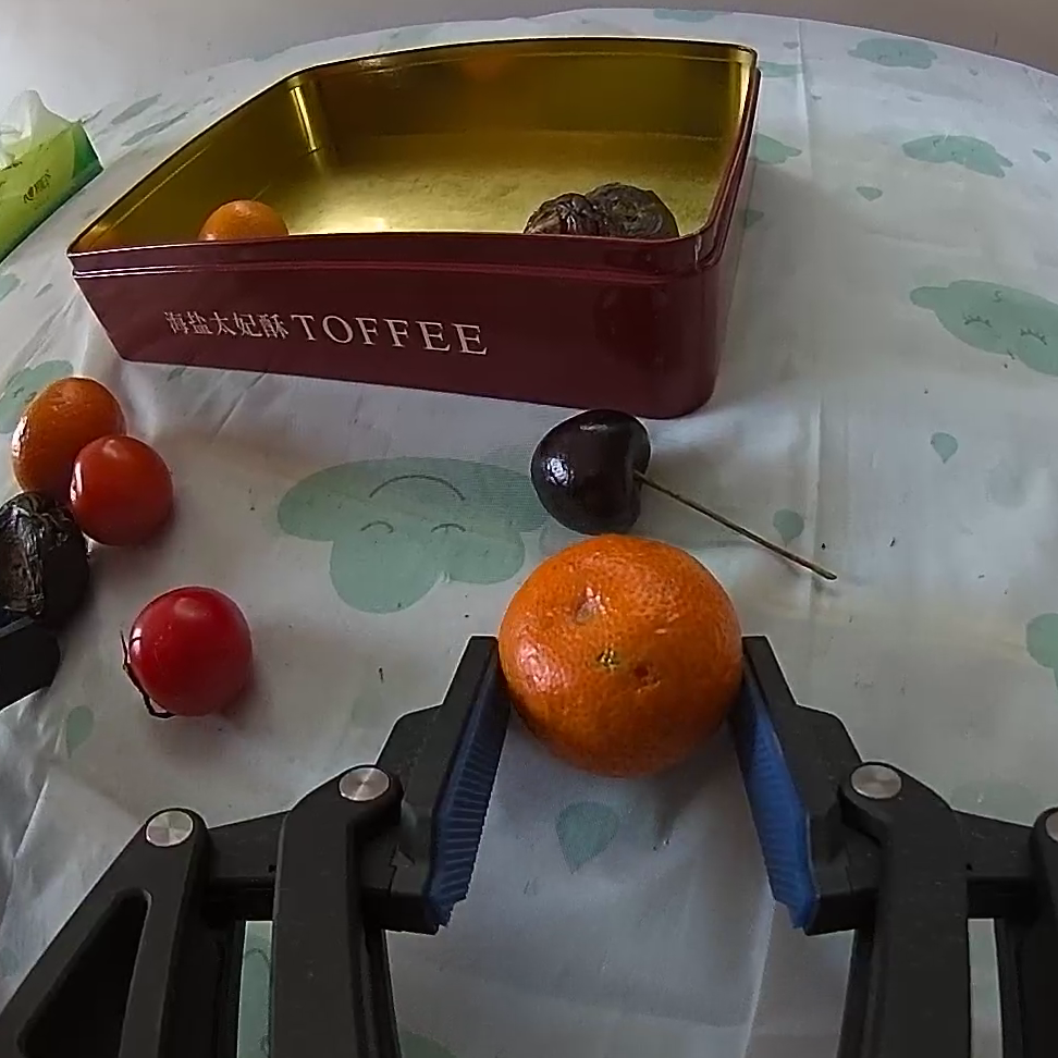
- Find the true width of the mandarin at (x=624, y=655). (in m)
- Roughly 0.038m.
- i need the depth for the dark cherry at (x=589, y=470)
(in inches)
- Roughly 5.5in.
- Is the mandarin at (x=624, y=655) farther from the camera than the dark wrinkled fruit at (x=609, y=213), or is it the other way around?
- The dark wrinkled fruit.
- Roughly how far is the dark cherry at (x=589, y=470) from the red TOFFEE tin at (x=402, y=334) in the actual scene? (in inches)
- Roughly 2.7in.
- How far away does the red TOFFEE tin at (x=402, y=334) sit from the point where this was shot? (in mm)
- Roughly 167mm.
